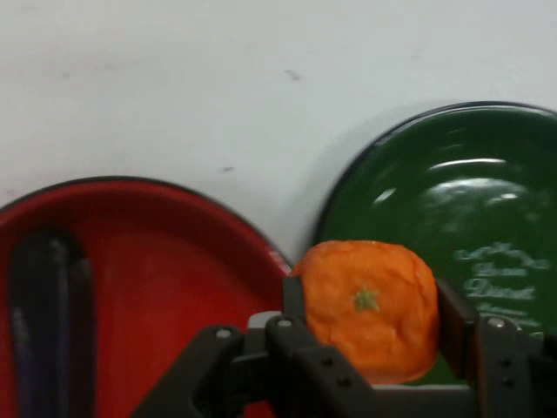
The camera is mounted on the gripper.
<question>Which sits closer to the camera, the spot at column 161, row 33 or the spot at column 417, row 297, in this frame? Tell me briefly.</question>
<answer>The spot at column 417, row 297 sits closer.</answer>
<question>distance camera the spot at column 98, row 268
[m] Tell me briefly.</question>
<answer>The depth is 0.322 m.</answer>
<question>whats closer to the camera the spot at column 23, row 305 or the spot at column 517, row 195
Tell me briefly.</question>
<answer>Looks like the spot at column 23, row 305.</answer>
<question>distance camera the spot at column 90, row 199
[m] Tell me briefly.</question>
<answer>It's roughly 0.303 m from the lens.</answer>
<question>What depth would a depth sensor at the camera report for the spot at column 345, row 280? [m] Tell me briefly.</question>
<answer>Approximately 0.166 m.</answer>
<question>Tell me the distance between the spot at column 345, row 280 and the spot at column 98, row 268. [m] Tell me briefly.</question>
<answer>Looks like 0.204 m.</answer>
